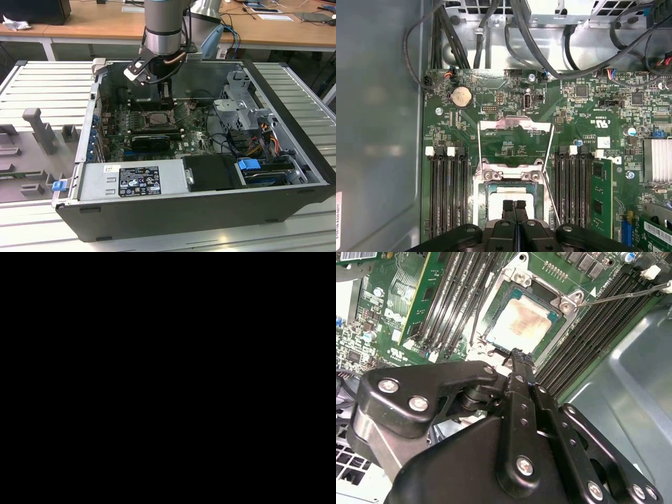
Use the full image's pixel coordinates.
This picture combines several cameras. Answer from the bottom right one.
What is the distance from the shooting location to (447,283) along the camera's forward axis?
0.169 metres

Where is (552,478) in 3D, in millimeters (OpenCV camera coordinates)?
(17, 35, 72)

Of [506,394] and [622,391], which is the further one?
[622,391]

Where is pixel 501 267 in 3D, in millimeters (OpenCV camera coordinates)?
(-1, -86, 163)

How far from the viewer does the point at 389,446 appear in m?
0.062

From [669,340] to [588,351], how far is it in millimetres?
63

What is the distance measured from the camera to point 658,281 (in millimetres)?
154

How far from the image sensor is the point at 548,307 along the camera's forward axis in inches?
6.97

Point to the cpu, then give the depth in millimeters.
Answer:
[520, 320], 180 millimeters

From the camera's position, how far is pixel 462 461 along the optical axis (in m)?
0.061

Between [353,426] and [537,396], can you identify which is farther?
[537,396]

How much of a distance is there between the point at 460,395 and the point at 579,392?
155 millimetres

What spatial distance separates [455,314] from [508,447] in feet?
0.486

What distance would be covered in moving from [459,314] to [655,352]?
0.166 meters

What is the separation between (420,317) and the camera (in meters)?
0.173

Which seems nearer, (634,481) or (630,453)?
(634,481)

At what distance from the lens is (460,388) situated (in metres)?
0.098

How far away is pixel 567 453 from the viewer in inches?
3.03

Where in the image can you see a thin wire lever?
(630,294)
